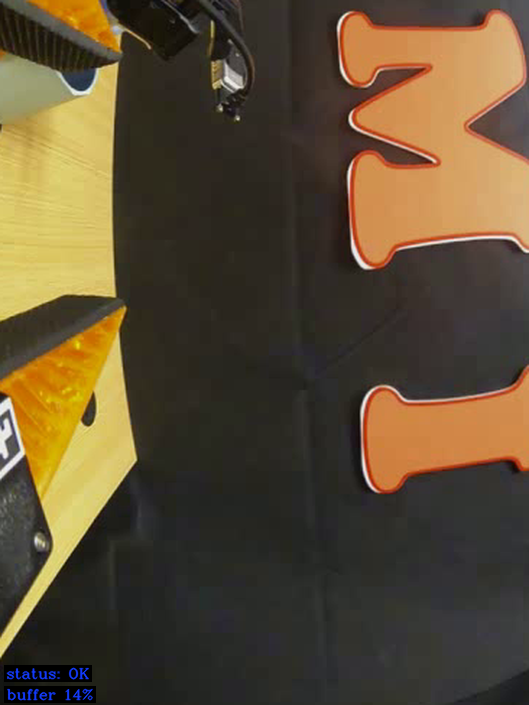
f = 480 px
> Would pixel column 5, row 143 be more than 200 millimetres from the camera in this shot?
Yes.
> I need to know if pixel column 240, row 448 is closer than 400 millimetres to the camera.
No.
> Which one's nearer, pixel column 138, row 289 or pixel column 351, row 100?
Pixel column 351, row 100.
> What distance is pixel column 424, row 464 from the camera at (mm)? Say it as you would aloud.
Five hundred sixty-five millimetres.
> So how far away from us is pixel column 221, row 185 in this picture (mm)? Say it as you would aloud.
Five hundred seventy-seven millimetres.
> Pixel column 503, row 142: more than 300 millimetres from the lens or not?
Yes.
